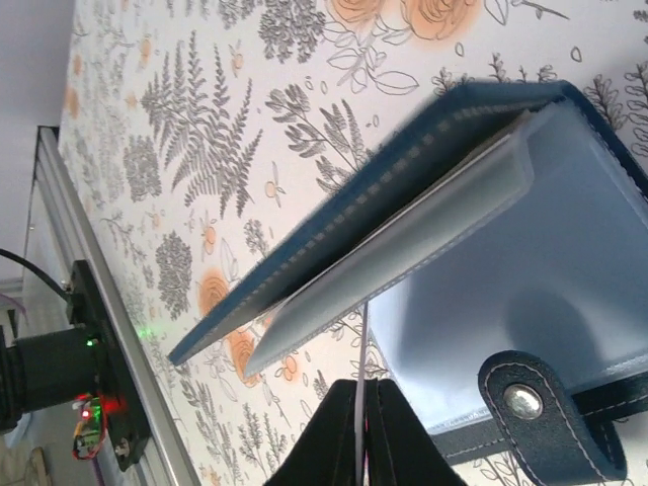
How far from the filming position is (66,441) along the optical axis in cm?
57.0

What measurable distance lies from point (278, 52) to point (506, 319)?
0.160 metres

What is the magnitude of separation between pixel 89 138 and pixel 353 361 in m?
0.371

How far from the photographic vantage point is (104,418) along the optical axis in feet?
1.281

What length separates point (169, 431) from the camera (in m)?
0.342

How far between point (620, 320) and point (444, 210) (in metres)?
0.065

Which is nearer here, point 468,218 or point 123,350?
point 468,218

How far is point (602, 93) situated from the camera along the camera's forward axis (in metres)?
0.108

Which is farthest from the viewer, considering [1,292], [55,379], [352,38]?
[1,292]

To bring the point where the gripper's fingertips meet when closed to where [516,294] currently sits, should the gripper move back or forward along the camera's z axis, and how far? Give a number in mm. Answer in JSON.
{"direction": "forward", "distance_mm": 24}

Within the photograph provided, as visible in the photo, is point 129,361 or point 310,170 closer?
point 310,170

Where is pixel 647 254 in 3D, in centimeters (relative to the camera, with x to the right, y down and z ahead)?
(7.8, 0.3, 9.7)

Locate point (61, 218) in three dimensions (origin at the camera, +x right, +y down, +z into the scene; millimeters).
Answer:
(-295, -28, 514)

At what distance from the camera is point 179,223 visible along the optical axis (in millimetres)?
300

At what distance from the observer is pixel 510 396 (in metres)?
0.103

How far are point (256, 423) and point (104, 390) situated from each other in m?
0.218

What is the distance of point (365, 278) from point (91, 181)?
1.389ft

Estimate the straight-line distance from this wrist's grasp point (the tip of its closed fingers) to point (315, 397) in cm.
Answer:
11.8

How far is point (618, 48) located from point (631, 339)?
7.5 centimetres

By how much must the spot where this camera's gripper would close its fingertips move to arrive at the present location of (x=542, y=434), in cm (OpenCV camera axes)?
(4.3, 1.2, 0.6)

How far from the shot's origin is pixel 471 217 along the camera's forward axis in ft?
0.237

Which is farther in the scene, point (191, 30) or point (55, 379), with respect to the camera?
point (55, 379)

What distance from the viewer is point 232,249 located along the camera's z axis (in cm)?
25.2

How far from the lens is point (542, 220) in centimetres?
11.0

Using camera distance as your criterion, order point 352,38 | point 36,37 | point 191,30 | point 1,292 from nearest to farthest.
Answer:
point 352,38
point 191,30
point 36,37
point 1,292

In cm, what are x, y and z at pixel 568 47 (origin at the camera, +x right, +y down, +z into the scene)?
(6.7, -5.4, 11.4)

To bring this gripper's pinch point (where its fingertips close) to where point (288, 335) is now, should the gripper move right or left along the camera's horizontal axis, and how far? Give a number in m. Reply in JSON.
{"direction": "left", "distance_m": 0.019}
